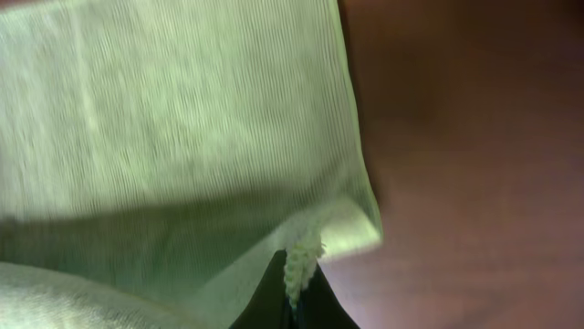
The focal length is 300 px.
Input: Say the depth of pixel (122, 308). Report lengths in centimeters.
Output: 18.9 cm
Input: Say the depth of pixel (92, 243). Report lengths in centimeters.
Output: 19.7 cm
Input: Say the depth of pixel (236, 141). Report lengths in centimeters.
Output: 18.1 cm
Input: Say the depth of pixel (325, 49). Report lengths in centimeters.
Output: 17.2 cm
